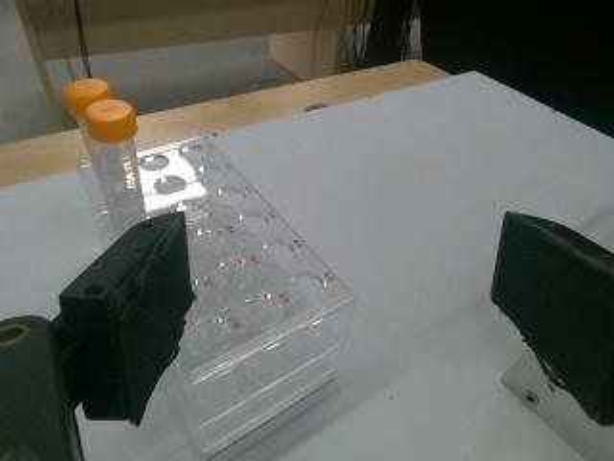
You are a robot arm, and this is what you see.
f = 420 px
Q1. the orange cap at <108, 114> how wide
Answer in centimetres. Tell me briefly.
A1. 2.0 cm or so.

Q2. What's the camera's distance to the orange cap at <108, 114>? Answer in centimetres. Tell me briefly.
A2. It's about 18.0 cm away.

